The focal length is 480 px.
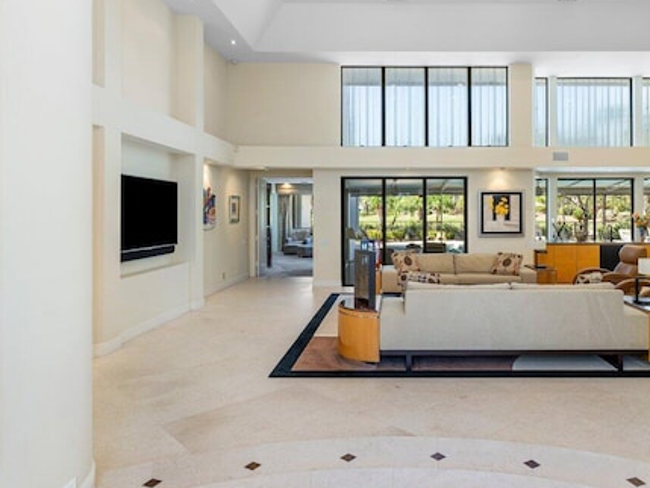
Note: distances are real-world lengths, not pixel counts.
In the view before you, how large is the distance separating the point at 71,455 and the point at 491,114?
10.00 meters

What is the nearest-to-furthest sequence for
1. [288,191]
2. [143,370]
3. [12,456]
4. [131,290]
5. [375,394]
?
[12,456], [375,394], [143,370], [131,290], [288,191]

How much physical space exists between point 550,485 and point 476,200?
27.0ft

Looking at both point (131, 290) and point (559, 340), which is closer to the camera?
point (559, 340)

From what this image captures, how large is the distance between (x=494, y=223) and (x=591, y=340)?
595 cm

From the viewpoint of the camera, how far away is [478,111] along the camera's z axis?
10353mm

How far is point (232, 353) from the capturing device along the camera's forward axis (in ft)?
18.3

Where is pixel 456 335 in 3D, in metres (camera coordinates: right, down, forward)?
(1.34, 0.92, 4.71)

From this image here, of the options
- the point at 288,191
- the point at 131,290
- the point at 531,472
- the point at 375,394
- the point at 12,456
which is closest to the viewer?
the point at 12,456

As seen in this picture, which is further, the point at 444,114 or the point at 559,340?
the point at 444,114

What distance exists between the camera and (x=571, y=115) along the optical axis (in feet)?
34.6

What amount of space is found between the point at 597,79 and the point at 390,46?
531cm

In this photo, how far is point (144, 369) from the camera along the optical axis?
5.19 meters

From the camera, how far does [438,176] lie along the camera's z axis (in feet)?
34.4

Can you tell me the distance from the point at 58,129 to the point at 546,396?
403 centimetres

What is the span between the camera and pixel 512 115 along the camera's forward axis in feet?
32.6

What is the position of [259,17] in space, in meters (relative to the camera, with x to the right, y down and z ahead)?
(-1.19, -4.25, 8.87)

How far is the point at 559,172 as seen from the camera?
1067 centimetres

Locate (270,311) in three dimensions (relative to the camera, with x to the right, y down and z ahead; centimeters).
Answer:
(-83, 106, 782)

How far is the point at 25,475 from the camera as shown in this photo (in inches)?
95.2

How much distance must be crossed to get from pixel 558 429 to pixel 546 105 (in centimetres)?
928

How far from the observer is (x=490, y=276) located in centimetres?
832
